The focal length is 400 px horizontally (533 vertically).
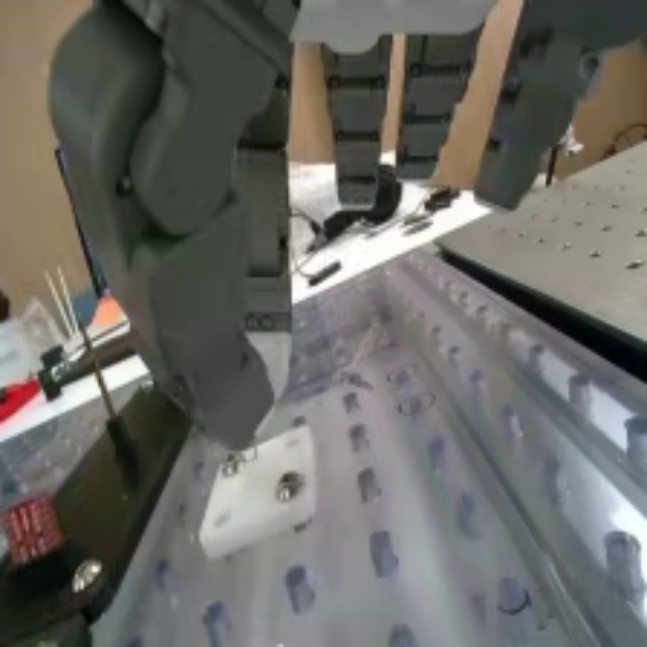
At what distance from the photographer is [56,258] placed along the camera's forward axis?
2718mm

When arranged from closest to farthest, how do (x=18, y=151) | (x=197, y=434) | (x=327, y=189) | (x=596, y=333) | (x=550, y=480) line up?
(x=550, y=480), (x=596, y=333), (x=197, y=434), (x=327, y=189), (x=18, y=151)

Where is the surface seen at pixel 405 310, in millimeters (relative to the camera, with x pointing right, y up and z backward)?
(48, 5, -245)

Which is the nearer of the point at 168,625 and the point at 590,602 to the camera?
the point at 590,602

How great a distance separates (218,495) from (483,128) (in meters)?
2.68

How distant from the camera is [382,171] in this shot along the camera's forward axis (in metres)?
0.91

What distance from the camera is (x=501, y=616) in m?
0.08

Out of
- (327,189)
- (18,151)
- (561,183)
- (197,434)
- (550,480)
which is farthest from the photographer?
(18,151)

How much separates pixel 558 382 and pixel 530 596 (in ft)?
0.23

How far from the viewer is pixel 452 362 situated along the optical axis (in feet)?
0.58

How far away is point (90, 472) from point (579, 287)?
0.847ft

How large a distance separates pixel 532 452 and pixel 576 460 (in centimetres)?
1.1

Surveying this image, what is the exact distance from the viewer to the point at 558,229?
26.0cm

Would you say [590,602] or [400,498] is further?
[400,498]

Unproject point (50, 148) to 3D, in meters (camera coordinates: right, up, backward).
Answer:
(-1.825, 0.861, -2.583)

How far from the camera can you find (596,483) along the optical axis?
10.1cm

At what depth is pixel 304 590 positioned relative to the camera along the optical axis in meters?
0.11

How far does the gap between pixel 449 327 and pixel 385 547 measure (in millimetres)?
113

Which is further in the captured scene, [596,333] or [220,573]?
[596,333]

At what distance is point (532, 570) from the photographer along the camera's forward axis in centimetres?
9.0

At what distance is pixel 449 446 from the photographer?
133mm

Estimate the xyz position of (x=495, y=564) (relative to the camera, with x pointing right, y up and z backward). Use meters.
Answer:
(0.040, -0.044, -0.094)

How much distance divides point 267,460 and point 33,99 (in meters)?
3.21
